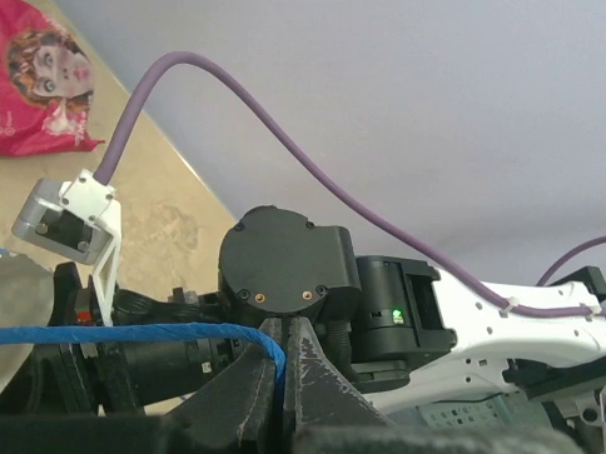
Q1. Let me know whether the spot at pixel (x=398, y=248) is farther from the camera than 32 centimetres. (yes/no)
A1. yes

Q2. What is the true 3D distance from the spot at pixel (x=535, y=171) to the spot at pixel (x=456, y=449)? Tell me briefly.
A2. I'd say 70.6 centimetres.

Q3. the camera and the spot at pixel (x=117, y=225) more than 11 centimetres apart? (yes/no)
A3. yes

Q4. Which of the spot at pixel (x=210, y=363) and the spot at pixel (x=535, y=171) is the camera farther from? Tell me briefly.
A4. The spot at pixel (x=535, y=171) is the farther one.

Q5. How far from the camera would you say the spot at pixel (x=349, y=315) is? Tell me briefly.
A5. The depth is 26.1 centimetres.

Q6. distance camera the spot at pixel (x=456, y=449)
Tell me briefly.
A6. 3.1 centimetres or so.

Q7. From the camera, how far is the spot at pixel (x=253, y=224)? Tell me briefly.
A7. The camera is 23.8 centimetres from the spot at pixel (x=253, y=224).

